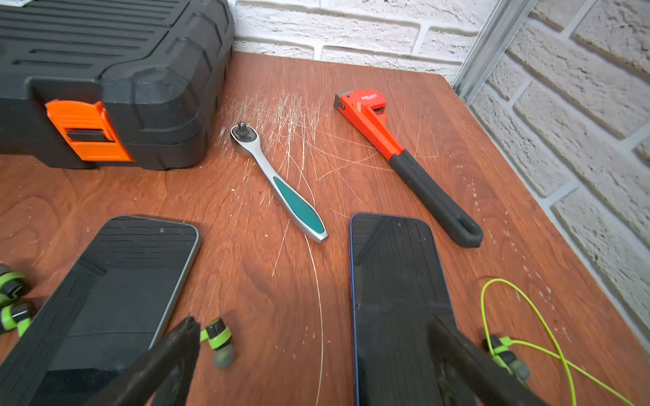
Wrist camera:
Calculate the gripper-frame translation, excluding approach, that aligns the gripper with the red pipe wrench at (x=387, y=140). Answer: 3.1 inches right and 1.1 inches up, then it's aligned.
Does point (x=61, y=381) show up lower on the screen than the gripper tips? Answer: Yes.
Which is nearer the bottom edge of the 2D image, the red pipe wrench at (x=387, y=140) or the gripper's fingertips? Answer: The gripper's fingertips are nearer the bottom of the 2D image than the red pipe wrench at (x=387, y=140).
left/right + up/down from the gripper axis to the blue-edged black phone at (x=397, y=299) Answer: To center the blue-edged black phone at (x=397, y=299) on the tool axis, the gripper moves 2.2 inches right and 1.5 inches down.
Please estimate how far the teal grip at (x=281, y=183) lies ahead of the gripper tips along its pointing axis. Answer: About 5.0 inches along the axis.
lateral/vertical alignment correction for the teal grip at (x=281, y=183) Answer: Shift it 1.2 inches left and 0.3 inches up.
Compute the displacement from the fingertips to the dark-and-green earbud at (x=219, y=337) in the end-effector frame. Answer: The dark-and-green earbud at (x=219, y=337) is 2.2 inches left, 1.5 inches down and 0.9 inches forward.
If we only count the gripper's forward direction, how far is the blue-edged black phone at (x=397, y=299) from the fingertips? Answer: 1.9 inches in the pointing direction.
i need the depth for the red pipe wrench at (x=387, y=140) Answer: 10.0 inches or so.
